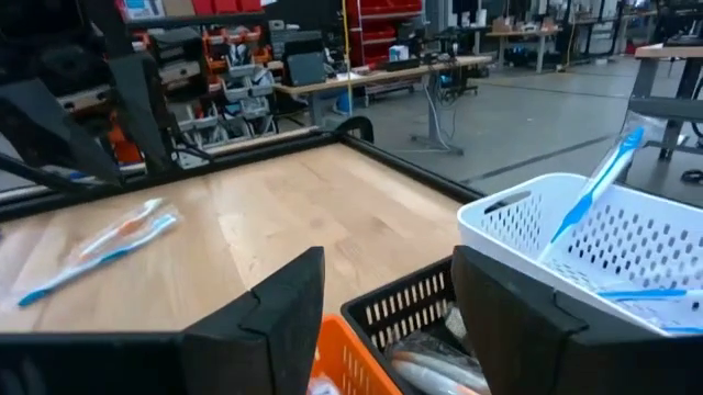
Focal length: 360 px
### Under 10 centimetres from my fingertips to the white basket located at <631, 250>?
nope

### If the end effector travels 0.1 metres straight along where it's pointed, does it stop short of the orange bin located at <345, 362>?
nope

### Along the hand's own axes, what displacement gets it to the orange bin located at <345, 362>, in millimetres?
16 millimetres left, 123 millimetres down, 80 millimetres forward

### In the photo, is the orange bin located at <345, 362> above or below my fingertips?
below

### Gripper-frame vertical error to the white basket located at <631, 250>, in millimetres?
91 millimetres down

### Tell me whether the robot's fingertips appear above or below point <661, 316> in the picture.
above

